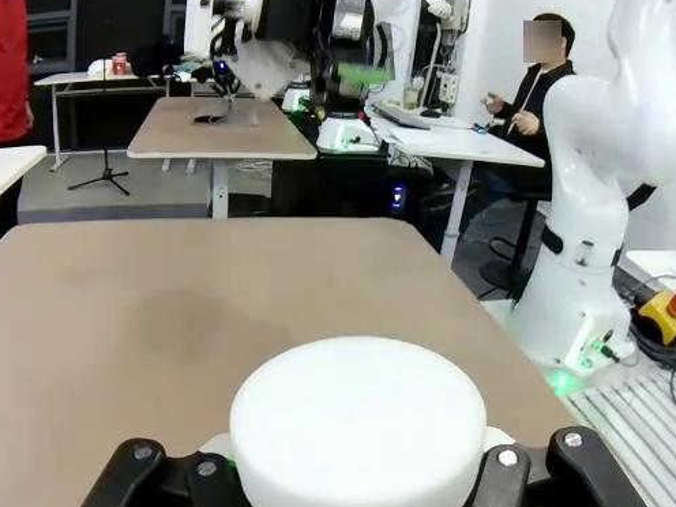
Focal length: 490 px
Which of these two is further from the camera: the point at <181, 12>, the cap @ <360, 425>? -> The point at <181, 12> is further.
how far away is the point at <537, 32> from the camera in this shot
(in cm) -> Its depth is about 204.6 centimetres.
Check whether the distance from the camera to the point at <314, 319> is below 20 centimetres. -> no
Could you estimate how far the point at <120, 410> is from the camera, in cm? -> 33.3 centimetres.
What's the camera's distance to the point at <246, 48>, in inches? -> Looks like 15.2 inches.
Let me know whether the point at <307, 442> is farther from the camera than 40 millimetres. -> yes
